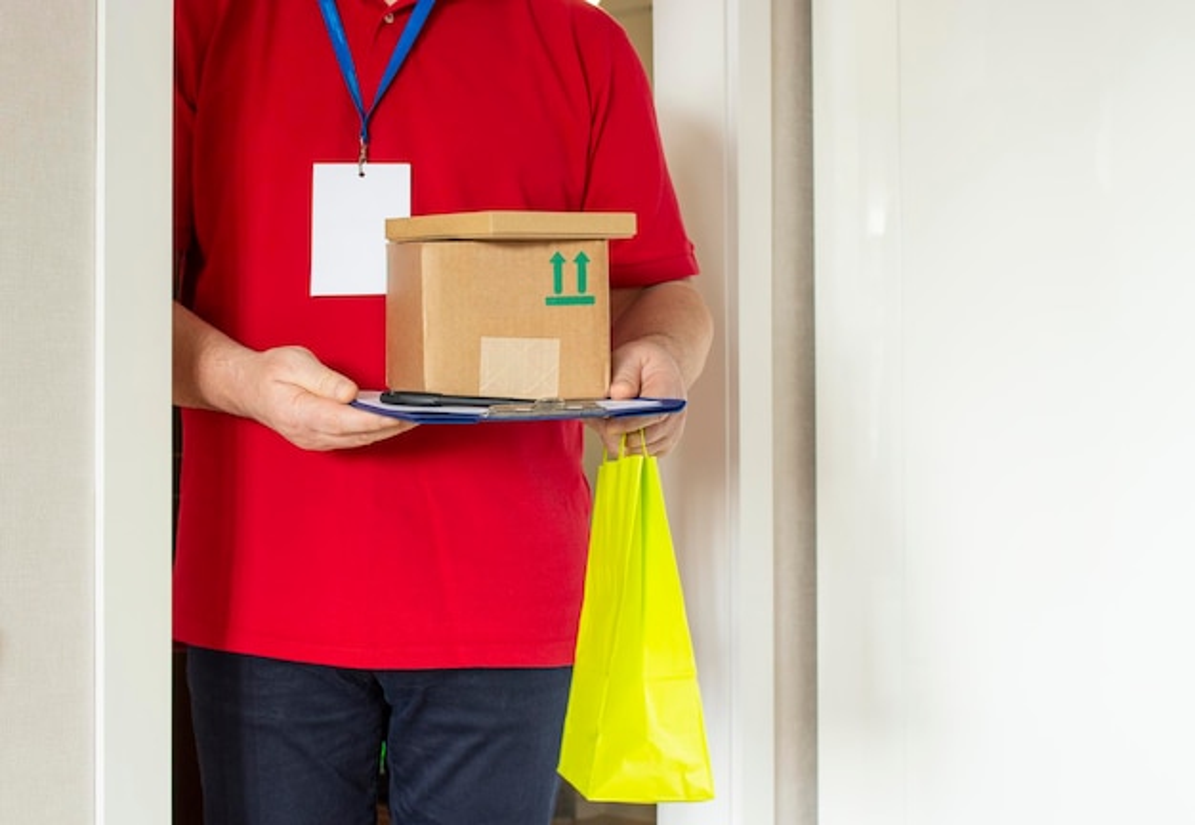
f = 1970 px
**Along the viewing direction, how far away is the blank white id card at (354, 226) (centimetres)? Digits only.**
172.1

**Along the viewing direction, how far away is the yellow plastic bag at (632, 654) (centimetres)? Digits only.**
172.6

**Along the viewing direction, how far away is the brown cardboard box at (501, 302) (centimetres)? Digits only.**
162.2

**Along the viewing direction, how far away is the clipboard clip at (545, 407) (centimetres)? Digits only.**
158.5

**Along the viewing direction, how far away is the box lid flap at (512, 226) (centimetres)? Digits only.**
158.6

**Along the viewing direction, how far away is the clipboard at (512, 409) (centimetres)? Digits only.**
155.5

